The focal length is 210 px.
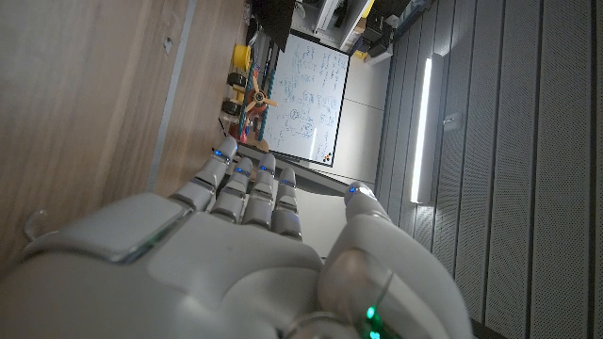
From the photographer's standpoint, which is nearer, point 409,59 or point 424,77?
point 424,77

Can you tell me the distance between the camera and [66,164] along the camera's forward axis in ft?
0.43

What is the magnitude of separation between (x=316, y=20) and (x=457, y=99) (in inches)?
62.04

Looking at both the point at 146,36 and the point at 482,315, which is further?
the point at 482,315

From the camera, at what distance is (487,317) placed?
3.878ft

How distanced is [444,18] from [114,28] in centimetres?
244.0

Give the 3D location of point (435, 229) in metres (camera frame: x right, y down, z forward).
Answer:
(1.052, 0.385, 1.588)

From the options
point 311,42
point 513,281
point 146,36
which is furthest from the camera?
point 311,42

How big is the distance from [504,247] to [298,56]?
205.7cm

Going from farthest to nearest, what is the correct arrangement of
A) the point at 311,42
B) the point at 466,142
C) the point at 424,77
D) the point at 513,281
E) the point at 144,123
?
the point at 311,42
the point at 424,77
the point at 466,142
the point at 513,281
the point at 144,123

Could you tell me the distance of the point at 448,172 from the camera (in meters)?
1.55

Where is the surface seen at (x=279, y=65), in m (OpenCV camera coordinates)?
(-0.176, -0.982, 2.030)

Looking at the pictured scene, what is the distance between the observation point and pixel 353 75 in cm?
240.8

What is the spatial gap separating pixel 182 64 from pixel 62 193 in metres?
0.19

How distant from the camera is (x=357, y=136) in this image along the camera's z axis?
2411 millimetres

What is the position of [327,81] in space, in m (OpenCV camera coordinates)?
(0.307, -0.884, 2.140)

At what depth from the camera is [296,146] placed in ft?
6.78

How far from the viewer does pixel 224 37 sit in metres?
0.43

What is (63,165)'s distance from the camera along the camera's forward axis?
0.423ft

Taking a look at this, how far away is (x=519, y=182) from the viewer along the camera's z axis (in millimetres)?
1123

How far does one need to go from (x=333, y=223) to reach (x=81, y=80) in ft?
7.64

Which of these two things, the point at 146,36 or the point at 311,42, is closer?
the point at 146,36

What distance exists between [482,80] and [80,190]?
1.96 meters
